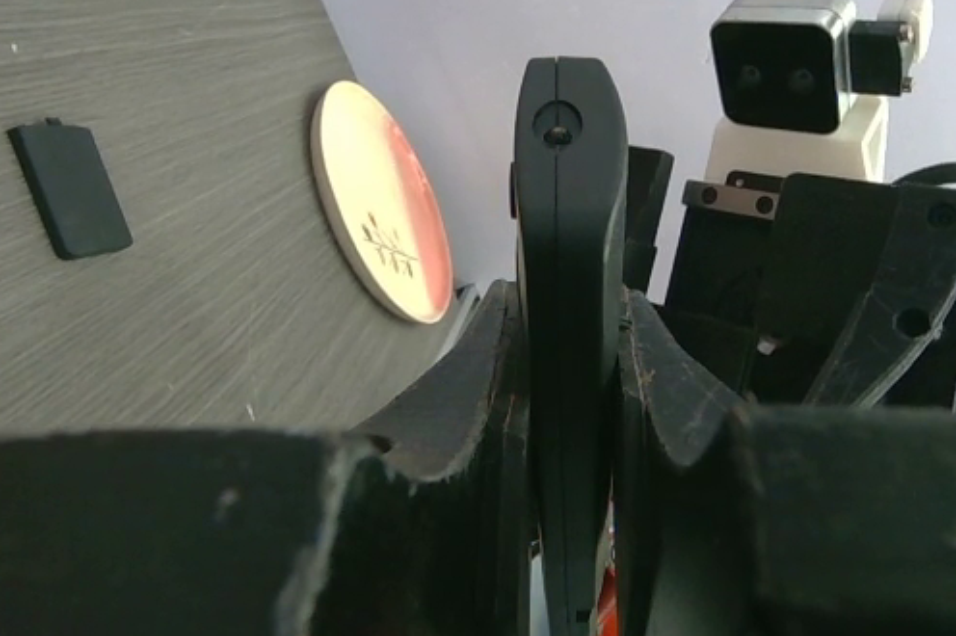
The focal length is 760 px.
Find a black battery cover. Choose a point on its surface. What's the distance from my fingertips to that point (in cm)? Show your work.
Where the fingertips would meet: pixel (572, 303), depth: about 14.9 cm
Black battery cover: pixel (72, 185), depth: about 31.0 cm
Forward = object depth - fingertip depth = 31.0 - 14.9 = 16.1 cm
Right of the fingertips: about -21.1 cm
Down from the fingertips: about -2.8 cm
Distance = sqrt(forward^2 + right^2 + down^2) = sqrt(16.1^2 + (-21.1)^2 + (-2.8)^2) = 26.7 cm
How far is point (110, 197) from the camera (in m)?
0.329
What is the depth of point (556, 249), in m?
0.088
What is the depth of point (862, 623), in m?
0.030
